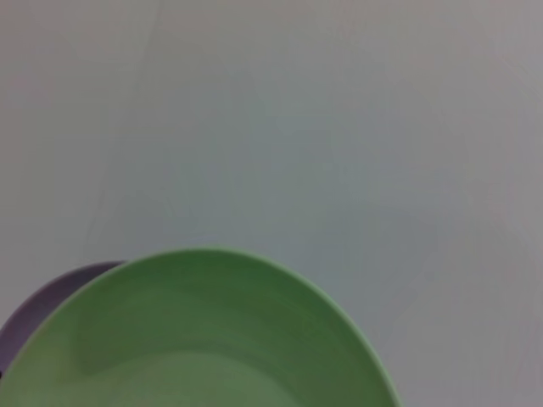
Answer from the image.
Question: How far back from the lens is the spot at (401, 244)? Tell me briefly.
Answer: Relative to the camera, the spot at (401, 244) sits at a depth of 55.0 centimeters.

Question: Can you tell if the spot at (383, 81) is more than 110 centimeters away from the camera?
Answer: no

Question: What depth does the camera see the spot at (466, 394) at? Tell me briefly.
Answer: In this image, the depth of the spot at (466, 394) is roughly 51.1 centimeters.

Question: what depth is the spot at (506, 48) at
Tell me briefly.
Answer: From where the picture was taken, the spot at (506, 48) is about 55.3 centimeters away.

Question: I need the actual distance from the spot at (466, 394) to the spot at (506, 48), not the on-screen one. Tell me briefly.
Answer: Taking depth into account, the spot at (466, 394) and the spot at (506, 48) are 36.1 centimeters apart.

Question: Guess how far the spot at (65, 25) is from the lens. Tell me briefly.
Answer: In this image, the depth of the spot at (65, 25) is roughly 65.0 centimeters.

